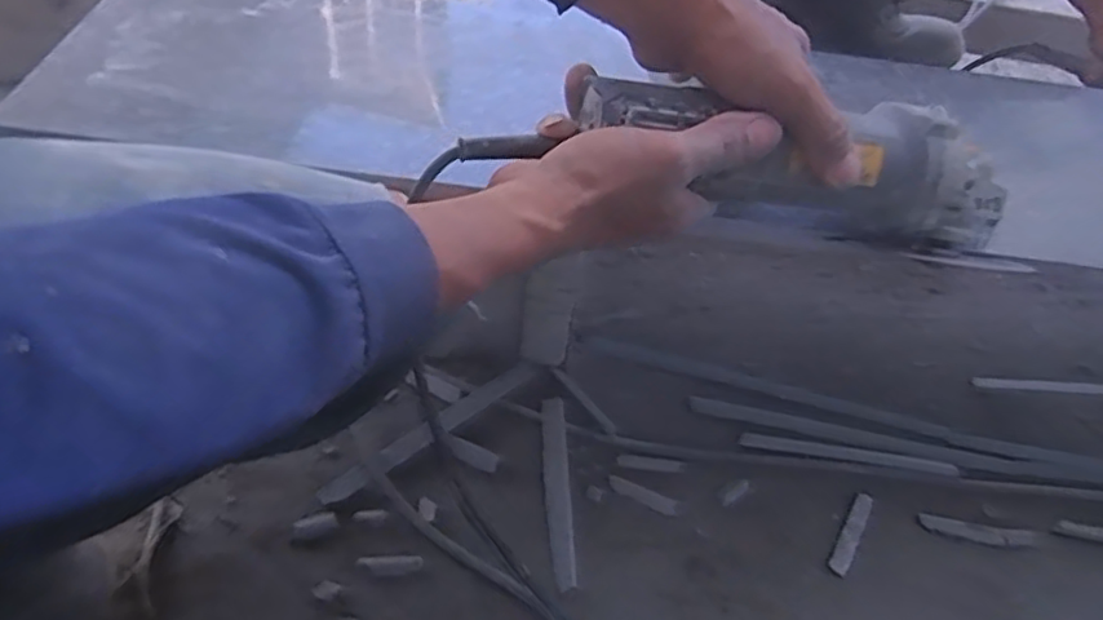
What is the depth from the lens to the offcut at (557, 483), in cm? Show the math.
Edges: (550, 398), (564, 592)
True size across the view ~ 15.7 cm
Size in the image = sqrt((564 - 550)**2 + (592 - 398)**2) = 195 px
Focal length ~ 750 px
Depth = focal length * true size / size in the image = 750 * 15.7 / 195 = 60.4 cm
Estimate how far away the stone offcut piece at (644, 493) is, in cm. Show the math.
Edges: (609, 482), (679, 511)
True size across the view ~ 6.3 cm
Size in the image = sqrt((679 - 609)**2 + (511 - 482)**2) = 76 px
Depth = focal length * true size / size in the image = 750 * 6.3 / 76 = 62.2 cm
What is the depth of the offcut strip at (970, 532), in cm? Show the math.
Edges: (919, 523), (1037, 542)
True size across the view ~ 10.0 cm
Size in the image = sqrt((1037 - 919)**2 + (542 - 523)**2) = 120 px
Depth = focal length * true size / size in the image = 750 * 10.0 / 120 = 62.5 cm
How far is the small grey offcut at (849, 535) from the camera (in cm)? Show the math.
Edges: (868, 494), (833, 573)
True size across the view ~ 7.1 cm
Size in the image = sqrt((868 - 833)**2 + (573 - 494)**2) = 86 px
Depth = focal length * true size / size in the image = 750 * 7.1 / 86 = 61.9 cm
